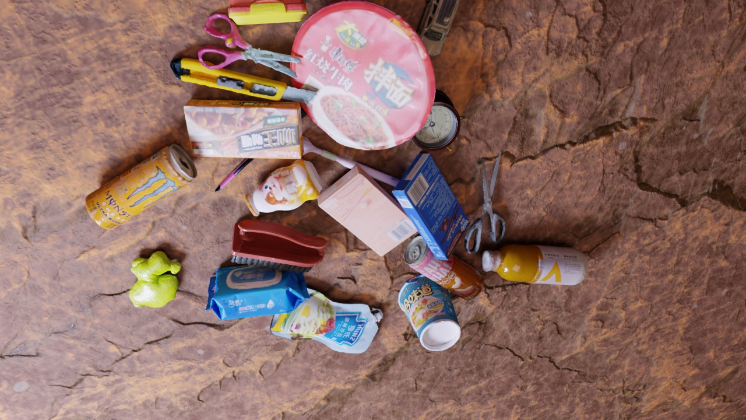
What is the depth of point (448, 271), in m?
0.889
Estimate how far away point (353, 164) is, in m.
0.798
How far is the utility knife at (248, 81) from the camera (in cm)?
69.0
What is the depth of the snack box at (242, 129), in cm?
72.4
